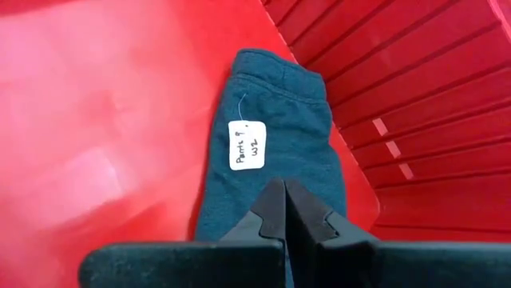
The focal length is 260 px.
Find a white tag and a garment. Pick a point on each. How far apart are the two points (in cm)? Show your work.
White tag: pixel (247, 131), depth ≈ 25.4 cm
Garment: pixel (274, 95), depth ≈ 27.4 cm
Offset across the image ≈ 4.8 cm
Depth offset = 27.4 − 25.4 = 2.0 cm
Straight-line distance = √(offset across the image² + depth offset²) = √(4.8² + 2.0²) = 5.2 cm
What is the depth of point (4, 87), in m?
0.198
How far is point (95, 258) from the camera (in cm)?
3.5
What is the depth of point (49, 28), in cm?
21.9
